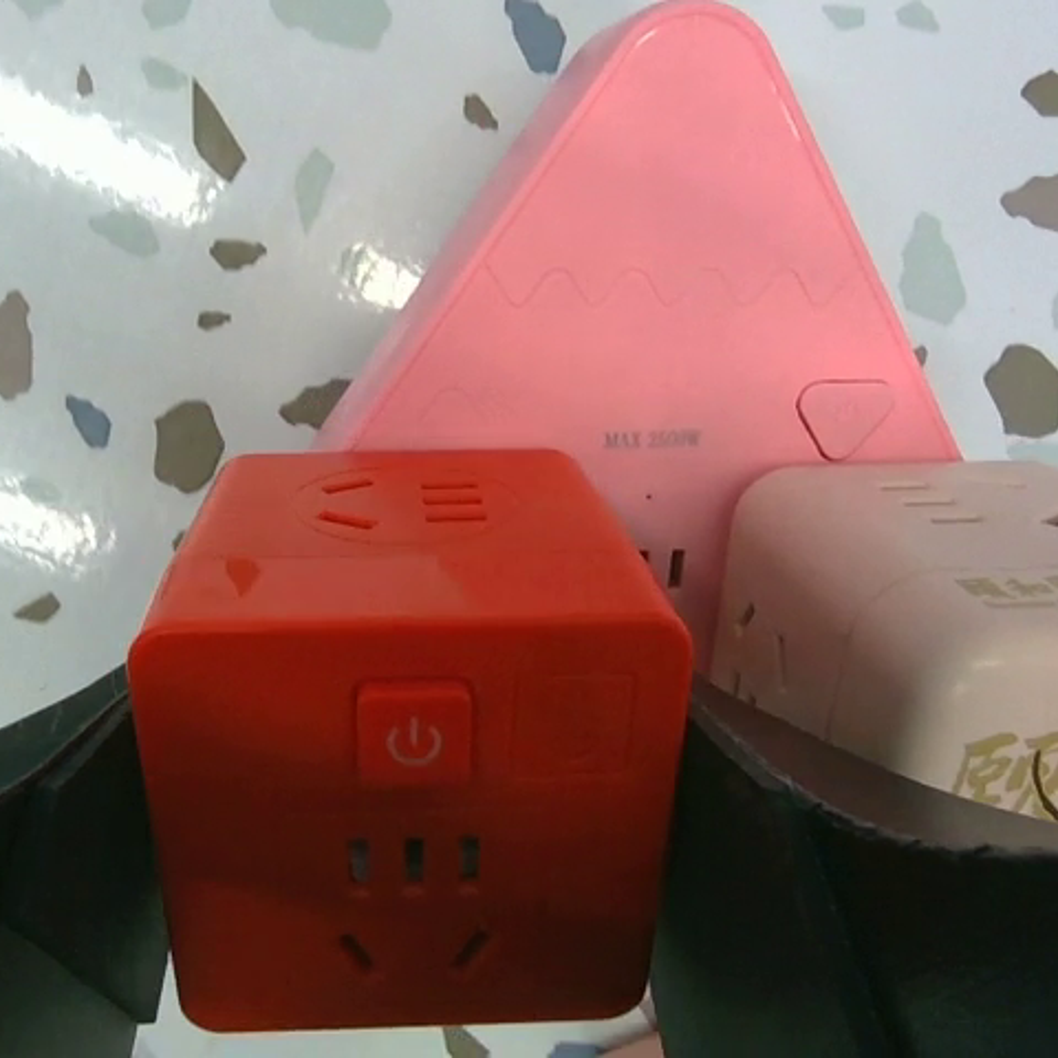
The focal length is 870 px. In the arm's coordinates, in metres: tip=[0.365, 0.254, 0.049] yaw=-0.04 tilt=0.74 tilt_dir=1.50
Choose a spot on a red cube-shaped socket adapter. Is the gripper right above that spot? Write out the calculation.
Red cube-shaped socket adapter: at (408, 662)
Spot straight below the gripper: (401, 646)
Offset right in the picture ~ -0.001 m
Offset up in the picture ~ 0.014 m
Picture right, in the arm's axes = (cos(yaw), sin(yaw)) = (cos(-0.04), sin(-0.04)) = (0.999, -0.040)
Picture up, in the arm's axes = (-sin(yaw), cos(yaw)) = (0.040, 0.999)
Move = offset right * picture right + offset up * picture up = -0.001 * (0.999, -0.040) + 0.014 * (0.040, 0.999) = (0.000, 0.014) m
Target = tip + move = (0.365, 0.254) + (0.000, 0.014) = (0.365, 0.268) m
Distance to move = sqrt(0.000**2 + 0.014**2) = 0.014 m
Lined up (within 0.02 m)? 0.014 < 0.02, so yes
